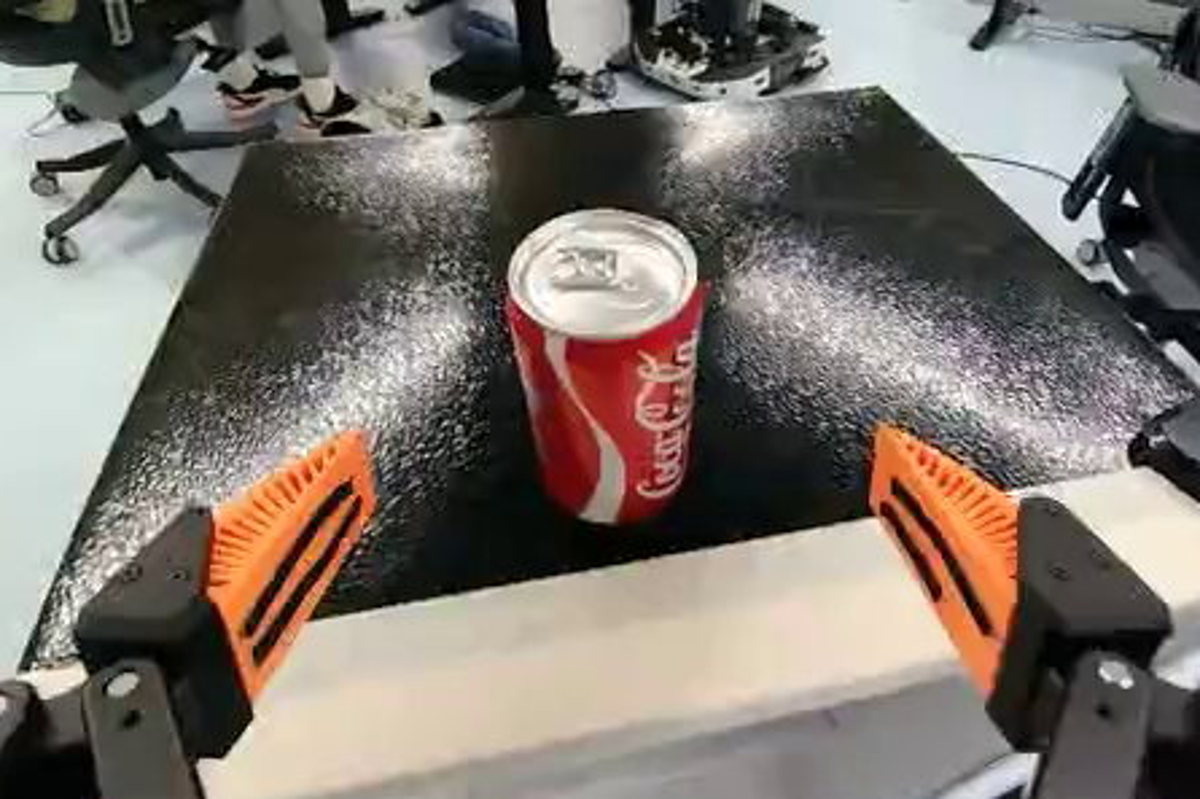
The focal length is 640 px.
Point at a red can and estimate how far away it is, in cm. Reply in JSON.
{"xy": [604, 375], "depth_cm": 17.4}
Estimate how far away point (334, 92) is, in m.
2.01
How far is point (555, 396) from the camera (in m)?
0.19
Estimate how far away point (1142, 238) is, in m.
1.10
